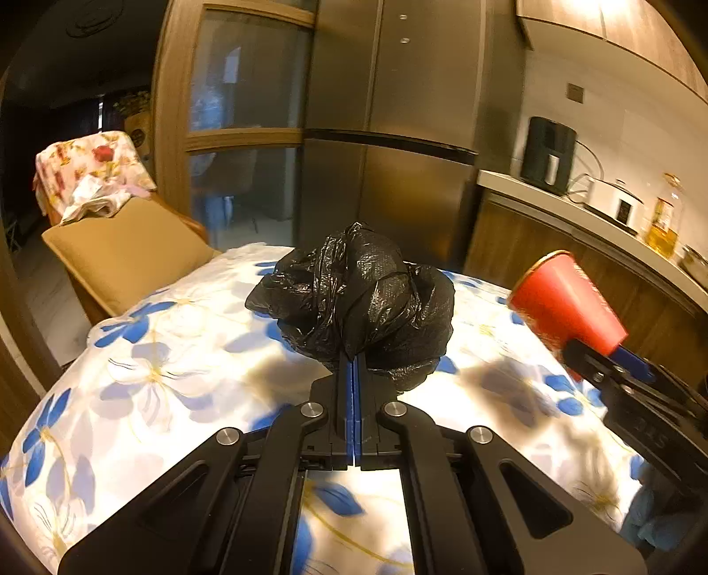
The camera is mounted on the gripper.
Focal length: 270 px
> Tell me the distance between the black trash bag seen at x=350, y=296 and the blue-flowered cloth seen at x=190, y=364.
approximately 160 mm
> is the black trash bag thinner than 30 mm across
no
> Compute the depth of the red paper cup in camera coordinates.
approximately 140 mm
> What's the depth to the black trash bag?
approximately 120 mm
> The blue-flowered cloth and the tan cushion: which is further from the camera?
the tan cushion
